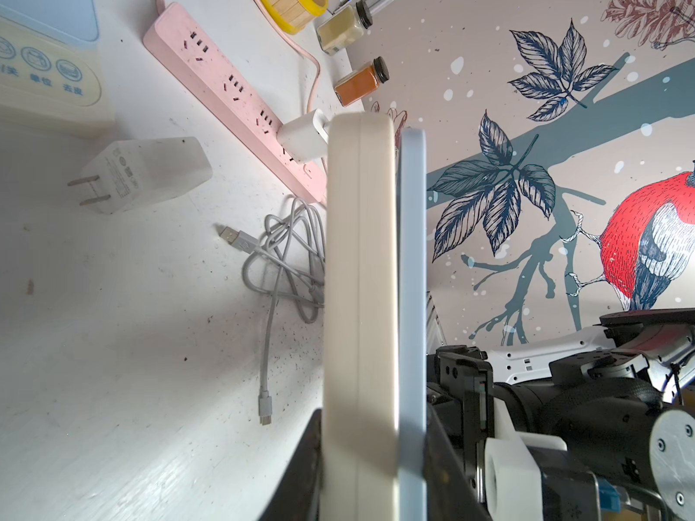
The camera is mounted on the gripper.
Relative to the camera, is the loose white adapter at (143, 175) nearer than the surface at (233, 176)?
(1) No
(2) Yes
2
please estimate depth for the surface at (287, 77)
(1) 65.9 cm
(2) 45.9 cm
2
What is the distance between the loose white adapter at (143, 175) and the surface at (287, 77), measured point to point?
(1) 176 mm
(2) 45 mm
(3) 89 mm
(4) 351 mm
4
